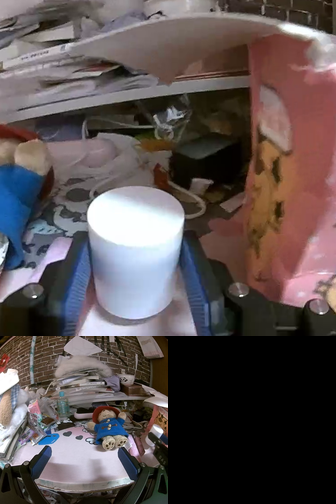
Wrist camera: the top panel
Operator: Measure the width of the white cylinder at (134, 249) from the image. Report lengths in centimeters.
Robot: Around 3.5 centimeters, I'd say.
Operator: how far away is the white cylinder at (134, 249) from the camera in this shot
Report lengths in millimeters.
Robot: Approximately 90 millimeters.
